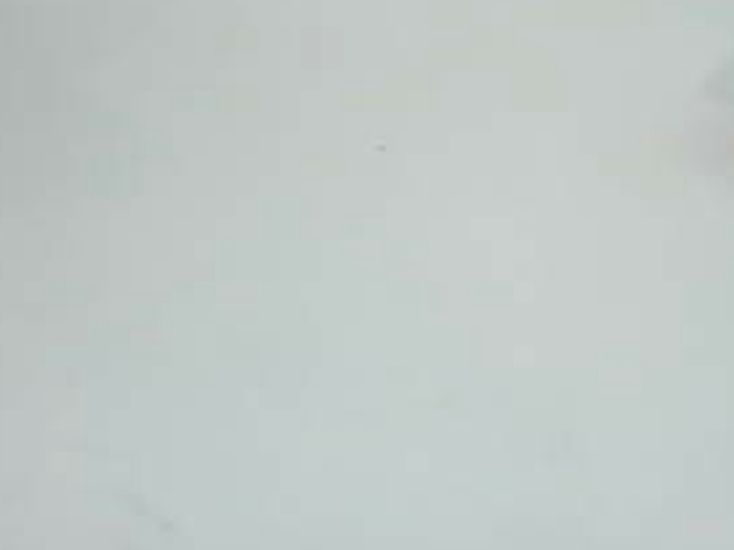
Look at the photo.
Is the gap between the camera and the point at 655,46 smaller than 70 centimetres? Yes.
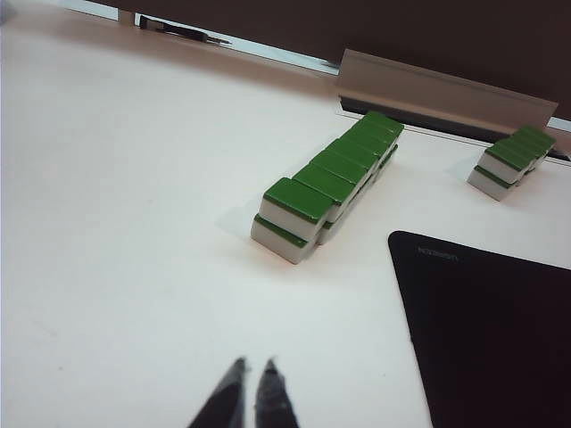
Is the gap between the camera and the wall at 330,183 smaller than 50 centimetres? Yes.
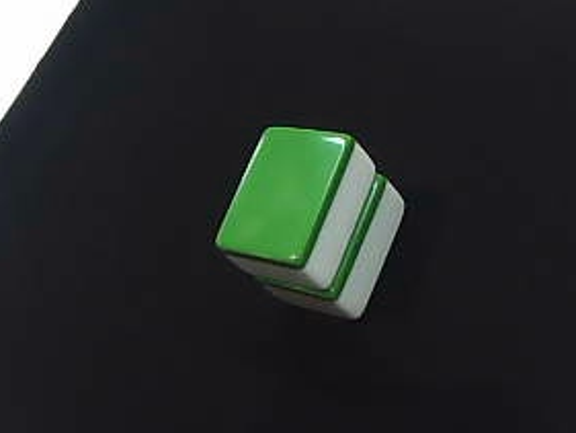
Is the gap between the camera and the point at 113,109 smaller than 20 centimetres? No.
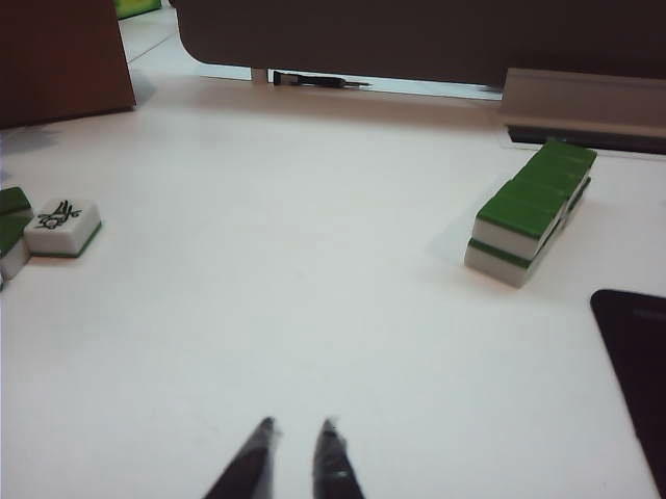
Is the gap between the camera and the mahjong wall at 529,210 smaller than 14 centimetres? No.
